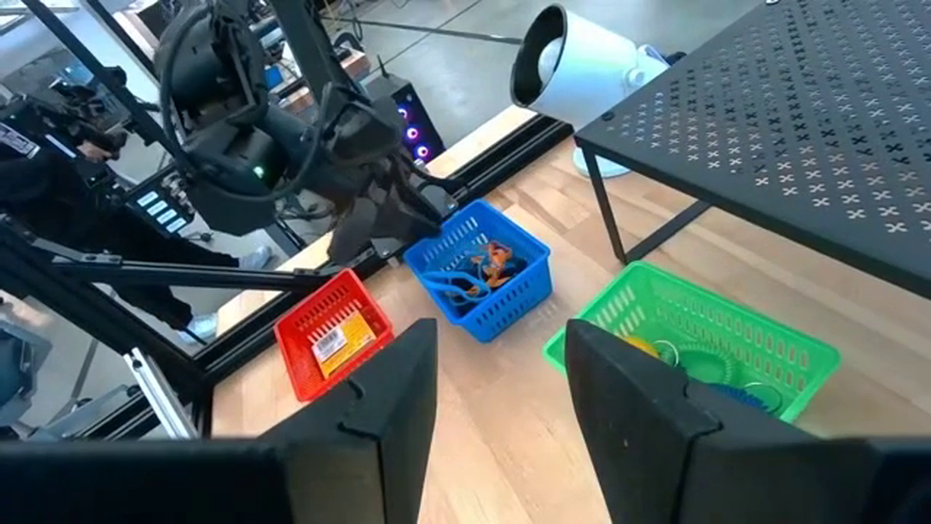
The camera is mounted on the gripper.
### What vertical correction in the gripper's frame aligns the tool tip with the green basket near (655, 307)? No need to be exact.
down 12cm

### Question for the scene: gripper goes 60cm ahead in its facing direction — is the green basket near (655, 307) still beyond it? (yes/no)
no

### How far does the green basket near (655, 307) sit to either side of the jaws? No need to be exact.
right 15cm

